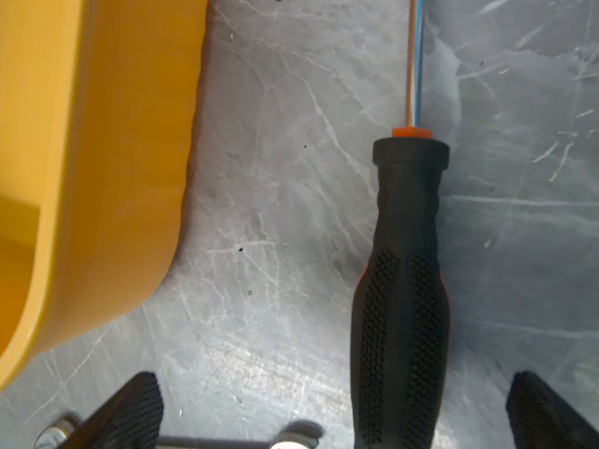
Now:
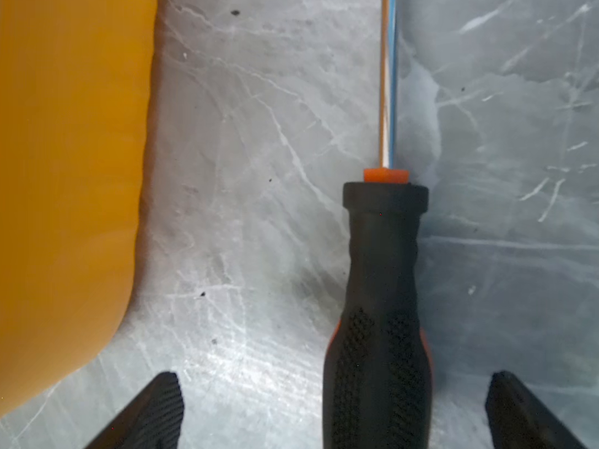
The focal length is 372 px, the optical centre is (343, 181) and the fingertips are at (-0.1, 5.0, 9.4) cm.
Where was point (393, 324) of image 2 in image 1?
[416, 261]
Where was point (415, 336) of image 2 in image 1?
[436, 276]
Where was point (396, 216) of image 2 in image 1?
[421, 166]
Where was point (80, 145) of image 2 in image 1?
[147, 105]
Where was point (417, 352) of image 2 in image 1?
[438, 290]
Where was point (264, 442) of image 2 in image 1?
[293, 385]
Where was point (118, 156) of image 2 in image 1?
[175, 120]
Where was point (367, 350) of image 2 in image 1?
[393, 284]
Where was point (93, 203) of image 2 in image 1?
[156, 157]
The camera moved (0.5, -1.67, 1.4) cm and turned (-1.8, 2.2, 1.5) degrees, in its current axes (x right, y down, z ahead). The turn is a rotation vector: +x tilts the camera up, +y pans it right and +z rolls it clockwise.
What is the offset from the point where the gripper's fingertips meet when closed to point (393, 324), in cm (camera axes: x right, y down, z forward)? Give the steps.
Same point in image 1: (416, 261)
Lens distortion: small
Corrected for the turn = (416, 261) rotated by (1.8, -2.2, -1.5) degrees = (403, 247)
Shift in y = 247 - 324 = -77 px
Pixels from centre = 247 - 181 = 66 px
Depth = (focal length · move down - pixels from centre · move ahead) / shift = (372 · (-1.67) - 66 · 1.4) / (-77) = (-621.24 - 92.4) / (-77) = -713.64 / (-77) = 9.3 cm
Right of the camera ≈ 1.2 cm
Down from the camera ≈ 3.3 cm
Offset = (right, down, depth) - fingertips = (1.2, 3.3, 9.3) - (-0.1, 5.0, 9.4) = (1.3, -1.7, -0.1) cm
Would the fingertips close on that exact spot? maybe
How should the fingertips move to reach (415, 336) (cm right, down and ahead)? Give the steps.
Same point in image 1: (436, 276)
Lens distortion: small
Corrected for the turn = (436, 276) rotated by (1.8, -2.2, -1.5) degrees = (423, 261)
Shift in y = 261 - 336 = -75 px
Pixels from centre = 261 - 181 = 80 px
Depth = (focal length · move down - pixels from centre · move ahead) / shift = (372 · (-1.67) - 80 · 1.4) / (-75) = (-621.24 - 112) / (-75) = -733.24 / (-75) = 9.8 cm
Right of the camera ≈ 1.9 cm
Down from the camera ≈ 3.8 cm
Offset = (right, down, depth) - fingertips = (1.9, 3.8, 9.8) - (-0.1, 5.0, 9.4) = (2.0, -1.2, 0.4) cm
Would the fingertips close on that exact spot? maybe
